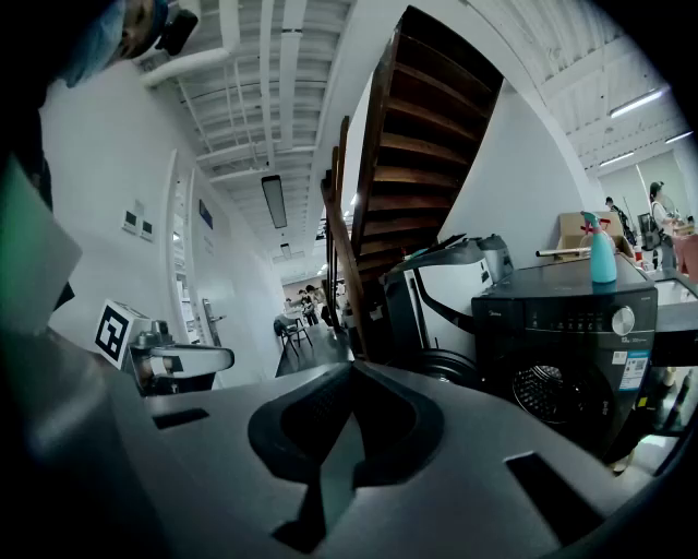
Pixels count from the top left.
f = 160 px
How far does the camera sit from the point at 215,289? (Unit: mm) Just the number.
1062

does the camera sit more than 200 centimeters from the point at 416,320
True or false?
False

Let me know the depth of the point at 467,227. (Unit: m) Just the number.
1.641

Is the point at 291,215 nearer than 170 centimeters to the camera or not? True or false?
False

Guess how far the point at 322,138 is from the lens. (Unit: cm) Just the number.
121.2

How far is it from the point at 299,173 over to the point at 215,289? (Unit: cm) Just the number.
170.7

